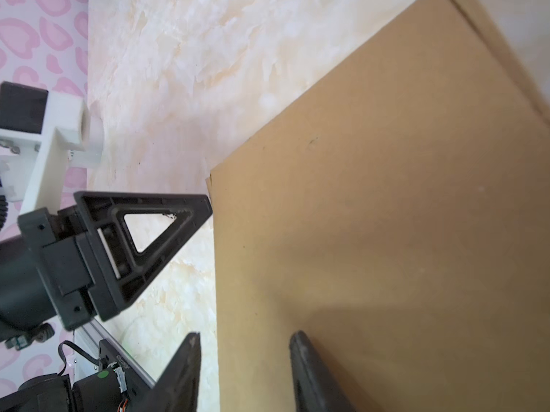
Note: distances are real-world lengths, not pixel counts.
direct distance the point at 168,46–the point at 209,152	16 cm
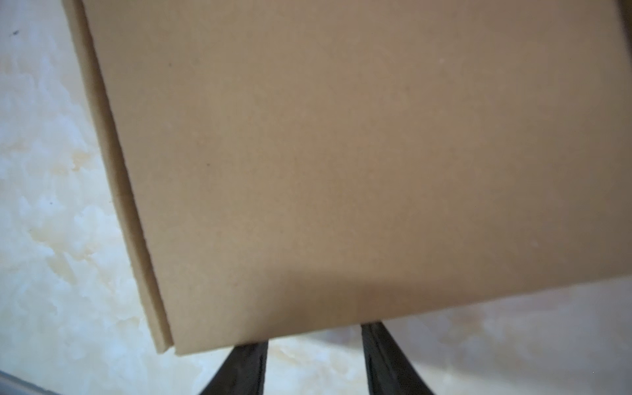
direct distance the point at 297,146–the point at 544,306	13 cm
